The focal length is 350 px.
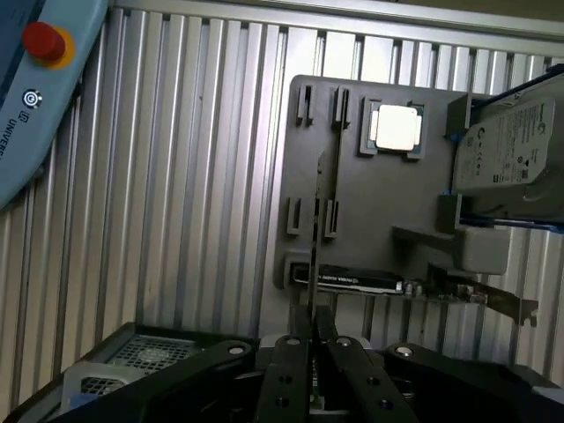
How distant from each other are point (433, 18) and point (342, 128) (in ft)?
0.535

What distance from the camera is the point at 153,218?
0.353 metres

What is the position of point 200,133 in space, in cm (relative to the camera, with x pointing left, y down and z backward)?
(8.2, -8.4, -35.3)

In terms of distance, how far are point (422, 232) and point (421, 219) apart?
0.067 m

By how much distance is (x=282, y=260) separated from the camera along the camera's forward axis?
0.353m

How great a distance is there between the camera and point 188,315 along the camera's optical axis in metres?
0.358

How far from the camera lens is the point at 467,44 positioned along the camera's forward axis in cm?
35.9

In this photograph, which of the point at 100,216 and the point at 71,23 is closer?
the point at 71,23

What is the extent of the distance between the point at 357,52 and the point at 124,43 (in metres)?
0.240

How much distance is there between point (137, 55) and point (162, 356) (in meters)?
0.295

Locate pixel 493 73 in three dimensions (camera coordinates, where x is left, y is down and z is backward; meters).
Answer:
(-0.223, -0.150, -0.361)

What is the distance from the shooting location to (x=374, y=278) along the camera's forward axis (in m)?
0.281

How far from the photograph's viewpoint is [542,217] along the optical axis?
0.233 m

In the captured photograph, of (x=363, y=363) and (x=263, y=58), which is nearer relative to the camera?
(x=363, y=363)

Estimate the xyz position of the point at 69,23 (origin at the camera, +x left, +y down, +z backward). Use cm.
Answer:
(18.7, -16.9, -30.2)

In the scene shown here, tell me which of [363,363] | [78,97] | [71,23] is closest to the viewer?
[363,363]

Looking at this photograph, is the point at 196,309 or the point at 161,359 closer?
the point at 161,359

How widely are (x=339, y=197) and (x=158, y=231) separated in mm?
187

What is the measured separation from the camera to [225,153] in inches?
13.94

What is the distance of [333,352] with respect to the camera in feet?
0.330

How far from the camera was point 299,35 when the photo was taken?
35.4cm

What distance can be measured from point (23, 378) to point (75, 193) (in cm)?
19.8

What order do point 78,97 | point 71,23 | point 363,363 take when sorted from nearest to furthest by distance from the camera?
point 363,363 < point 71,23 < point 78,97
